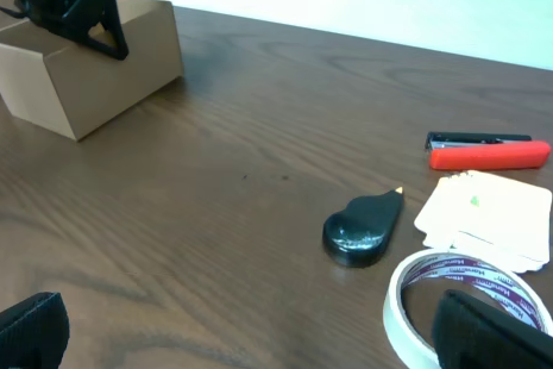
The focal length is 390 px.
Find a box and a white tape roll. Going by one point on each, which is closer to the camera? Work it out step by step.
Box: pixel (67, 87), depth ≈ 39.9 cm
White tape roll: pixel (466, 268), depth ≈ 26.1 cm
Compare the depths: 26.1 < 39.9
Closer to the camera: white tape roll
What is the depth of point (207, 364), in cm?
23.6
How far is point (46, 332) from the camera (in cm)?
8.7
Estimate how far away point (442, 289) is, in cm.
26.5
